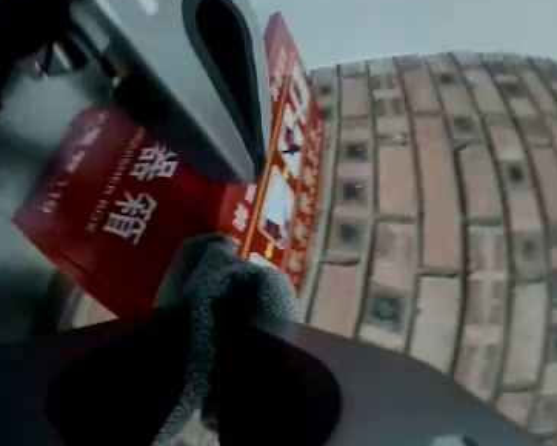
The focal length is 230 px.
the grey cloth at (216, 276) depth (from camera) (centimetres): 10.4
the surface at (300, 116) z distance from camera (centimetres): 28.2
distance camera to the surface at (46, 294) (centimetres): 41.1
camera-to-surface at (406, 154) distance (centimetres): 34.2
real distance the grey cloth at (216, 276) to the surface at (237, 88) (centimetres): 9.1
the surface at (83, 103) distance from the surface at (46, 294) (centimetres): 56.0
